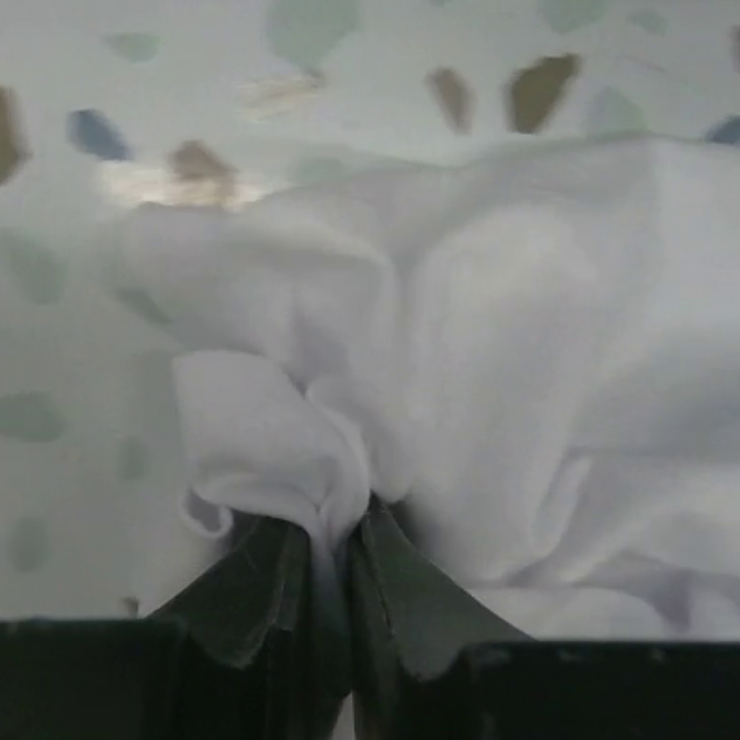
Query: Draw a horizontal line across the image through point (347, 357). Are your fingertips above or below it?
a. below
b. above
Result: a
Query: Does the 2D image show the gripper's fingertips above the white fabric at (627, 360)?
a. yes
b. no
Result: b
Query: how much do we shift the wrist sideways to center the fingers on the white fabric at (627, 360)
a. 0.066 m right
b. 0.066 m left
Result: a
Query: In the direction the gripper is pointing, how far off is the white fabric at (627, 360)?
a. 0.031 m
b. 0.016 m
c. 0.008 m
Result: a
